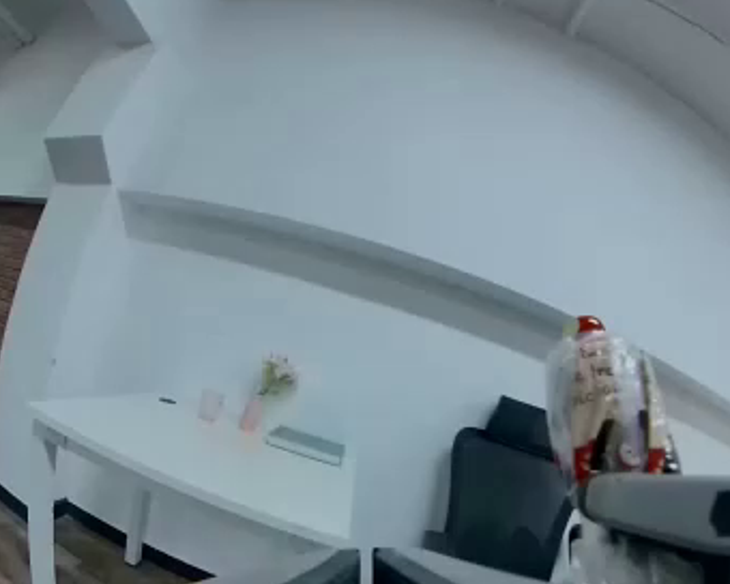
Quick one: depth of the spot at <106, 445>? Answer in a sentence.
The spot at <106, 445> appears at a camera distance of 489 mm.
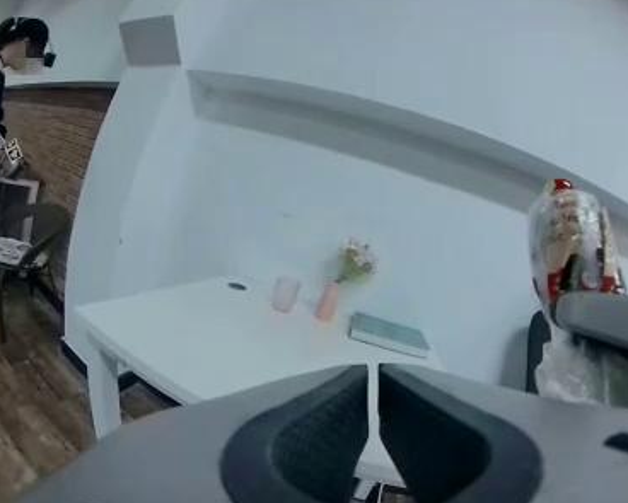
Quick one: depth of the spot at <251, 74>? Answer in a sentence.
The spot at <251, 74> appears at a camera distance of 822 mm.
